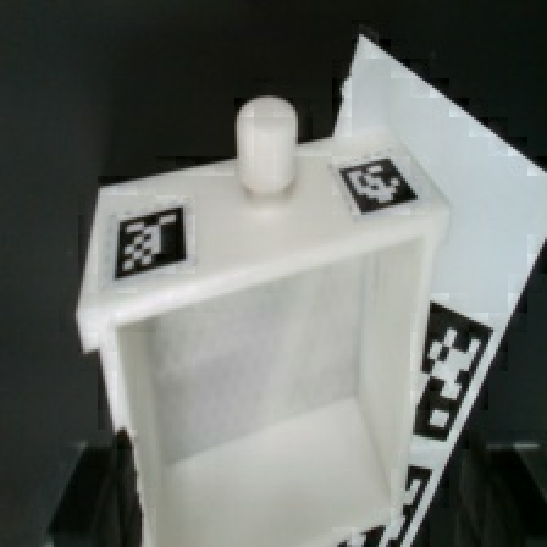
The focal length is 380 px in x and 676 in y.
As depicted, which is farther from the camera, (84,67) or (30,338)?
(30,338)

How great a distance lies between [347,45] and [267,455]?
10.7 centimetres

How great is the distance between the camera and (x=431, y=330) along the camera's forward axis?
20.5cm

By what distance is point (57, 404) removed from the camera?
158 millimetres

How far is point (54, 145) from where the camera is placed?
12.9cm

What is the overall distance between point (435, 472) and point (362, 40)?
6.64 inches

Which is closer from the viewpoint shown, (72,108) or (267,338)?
(72,108)

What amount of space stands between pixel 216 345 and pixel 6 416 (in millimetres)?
84

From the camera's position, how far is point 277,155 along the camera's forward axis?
0.117 metres

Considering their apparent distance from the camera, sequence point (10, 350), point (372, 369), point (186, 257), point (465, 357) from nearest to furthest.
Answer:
point (186, 257), point (10, 350), point (372, 369), point (465, 357)

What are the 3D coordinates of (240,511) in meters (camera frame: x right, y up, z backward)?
(-0.016, -0.059, -0.166)

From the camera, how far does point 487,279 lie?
204 mm

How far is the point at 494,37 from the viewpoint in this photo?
0.162 m

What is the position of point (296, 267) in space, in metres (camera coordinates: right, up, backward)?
(0.006, 0.000, -0.116)

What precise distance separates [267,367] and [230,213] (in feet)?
0.208

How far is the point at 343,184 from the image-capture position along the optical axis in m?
0.136

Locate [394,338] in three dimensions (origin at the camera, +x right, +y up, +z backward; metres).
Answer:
(0.047, -0.016, -0.154)

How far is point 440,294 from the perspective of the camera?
0.650 ft

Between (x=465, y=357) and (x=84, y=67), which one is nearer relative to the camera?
(x=84, y=67)

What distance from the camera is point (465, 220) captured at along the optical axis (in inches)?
7.39

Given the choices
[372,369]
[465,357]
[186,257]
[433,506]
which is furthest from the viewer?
[433,506]

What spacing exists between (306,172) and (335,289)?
45 mm

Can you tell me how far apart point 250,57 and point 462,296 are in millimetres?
135
